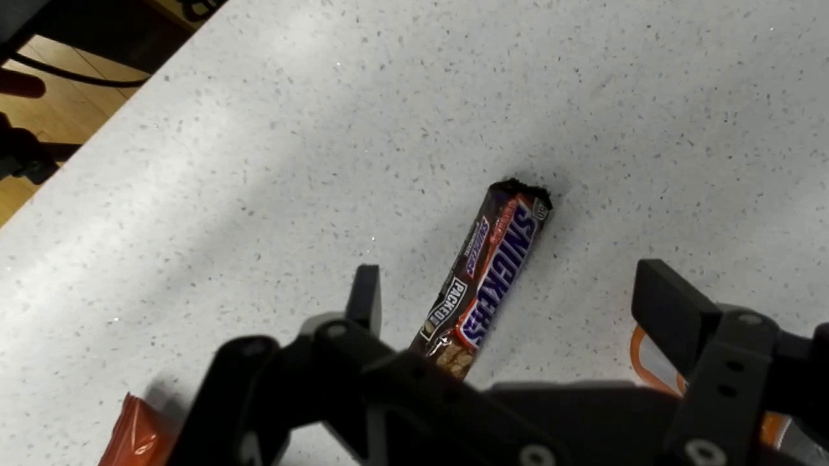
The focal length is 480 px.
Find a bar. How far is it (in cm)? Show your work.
Location: (484, 276)
Endpoints: (455, 259), (510, 287)
Apparent span = sqrt((510 - 455)^2 + (287 - 259)^2) = 62 px
Physical span: about 3.1 cm
Distance from the camera = focal length * physical span / apparent span = 480 * 3.1 / 62 = 24.0 cm
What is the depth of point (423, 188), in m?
0.257
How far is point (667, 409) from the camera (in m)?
0.089
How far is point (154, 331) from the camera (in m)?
0.252
